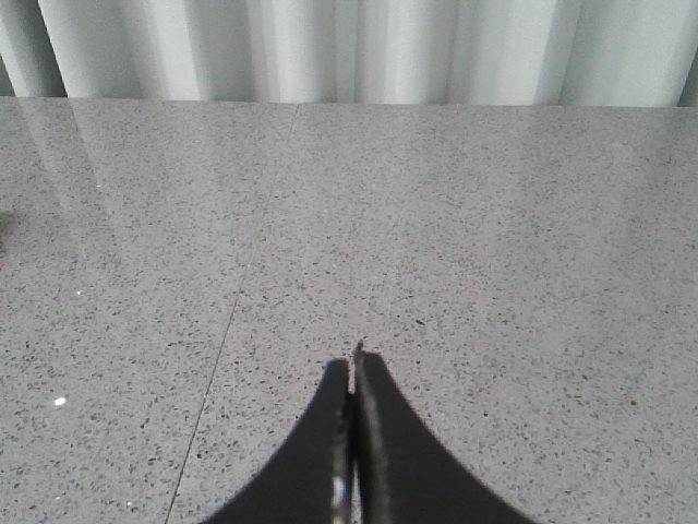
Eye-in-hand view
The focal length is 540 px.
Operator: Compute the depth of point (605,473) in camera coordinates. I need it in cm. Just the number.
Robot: 26.4
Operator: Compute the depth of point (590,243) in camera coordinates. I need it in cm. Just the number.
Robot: 41.1
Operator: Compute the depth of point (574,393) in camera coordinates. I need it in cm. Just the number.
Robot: 30.1
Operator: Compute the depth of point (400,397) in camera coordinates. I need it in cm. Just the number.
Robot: 9.4
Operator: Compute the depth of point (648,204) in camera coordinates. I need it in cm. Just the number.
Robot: 45.5
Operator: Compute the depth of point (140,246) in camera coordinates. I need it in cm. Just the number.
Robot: 41.1
